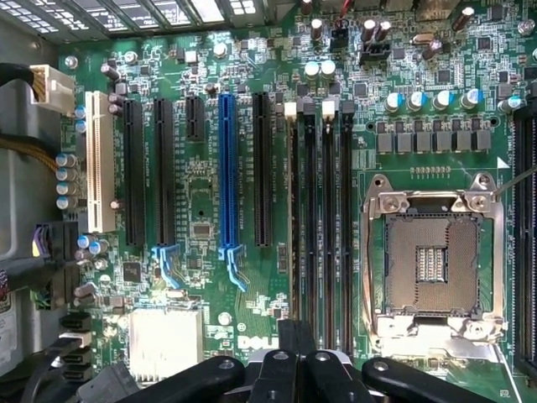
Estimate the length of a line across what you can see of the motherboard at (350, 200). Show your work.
Real span ≈ 27.9 cm
Opposite edges: (58, 200), (530, 200)
Span in the image = 530 − 58 = 472 px
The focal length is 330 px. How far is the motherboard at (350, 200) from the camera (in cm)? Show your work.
Distance = focal length × real span ÷ span in the image = 330 × 27.9 ÷ 472 = 19.5 cm
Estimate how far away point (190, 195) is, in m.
0.208
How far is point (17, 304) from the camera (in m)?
0.195
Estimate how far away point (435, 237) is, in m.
0.186
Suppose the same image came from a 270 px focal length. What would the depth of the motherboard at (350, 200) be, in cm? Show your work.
Distance = focal length × real span ÷ span in the image = 270 × 27.9 ÷ 472 = 16.0 cm
